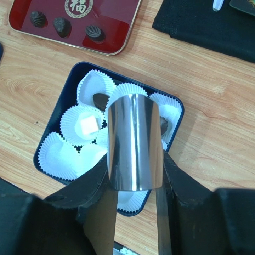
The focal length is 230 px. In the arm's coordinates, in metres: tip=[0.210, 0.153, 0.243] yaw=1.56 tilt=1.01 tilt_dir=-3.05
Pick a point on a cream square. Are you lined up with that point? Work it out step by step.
Cream square: at (88, 125)
Going straight down, the gripper lands at: (134, 152)
Error right in the image ≈ -0.114 m
Error up in the image ≈ 0.048 m
Image right, in the arm's axes = (cos(yaw), sin(yaw)) = (cos(1.56), sin(1.56)) = (0.011, 1.000)
Image up, in the arm's axes = (-sin(yaw), cos(yaw)) = (-1.000, 0.011)
Move = error right × image right + error up × image up = -0.114 × (0.011, 1.000) + 0.048 × (-1.000, 0.011) = (-0.049, -0.113) m
New position = tip + move = (0.210, 0.153) + (-0.049, -0.113) = (0.161, 0.040) m
Distance to move = √((-0.049)² + (-0.113)²) = 0.123 m
Lined up (within 0.02 m)? 0.123 ≥ 0.02, so no
